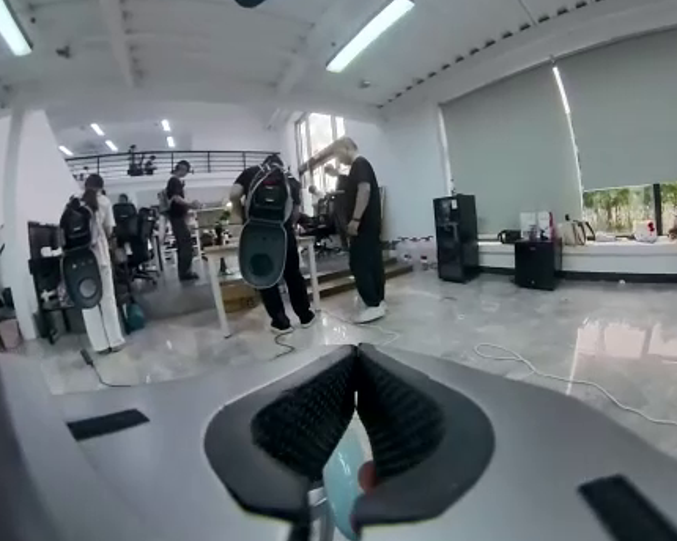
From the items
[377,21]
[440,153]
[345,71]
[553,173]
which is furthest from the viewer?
[440,153]

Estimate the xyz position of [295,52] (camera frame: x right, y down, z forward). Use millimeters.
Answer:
(-538, -2393, 1969)

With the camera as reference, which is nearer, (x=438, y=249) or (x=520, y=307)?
(x=520, y=307)

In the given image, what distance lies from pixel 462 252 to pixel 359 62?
2.699m

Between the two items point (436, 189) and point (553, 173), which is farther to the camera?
point (436, 189)

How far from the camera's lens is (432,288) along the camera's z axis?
2.687m

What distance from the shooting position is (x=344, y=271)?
10.755ft

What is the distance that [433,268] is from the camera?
11.260 ft

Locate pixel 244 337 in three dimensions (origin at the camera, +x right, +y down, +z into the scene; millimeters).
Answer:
(-816, 599, 2048)

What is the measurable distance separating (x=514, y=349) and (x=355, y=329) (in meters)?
1.170

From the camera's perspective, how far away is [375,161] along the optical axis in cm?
410.6

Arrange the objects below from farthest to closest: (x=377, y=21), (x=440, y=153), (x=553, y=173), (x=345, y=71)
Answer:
1. (x=440, y=153)
2. (x=345, y=71)
3. (x=553, y=173)
4. (x=377, y=21)

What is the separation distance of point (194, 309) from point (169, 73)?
293.4 cm

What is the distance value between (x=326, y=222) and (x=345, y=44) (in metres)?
2.925

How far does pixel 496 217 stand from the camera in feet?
8.910

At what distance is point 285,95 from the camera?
2745mm

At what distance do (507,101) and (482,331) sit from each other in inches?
110.81

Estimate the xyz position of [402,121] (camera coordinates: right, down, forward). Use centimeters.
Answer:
(105.8, -246.5, 338.5)

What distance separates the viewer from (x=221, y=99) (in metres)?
2.436

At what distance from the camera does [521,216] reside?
85.21 inches

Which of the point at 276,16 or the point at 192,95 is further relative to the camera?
the point at 192,95

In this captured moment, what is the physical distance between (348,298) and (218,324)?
1.427 metres

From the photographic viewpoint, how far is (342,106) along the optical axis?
10.538ft
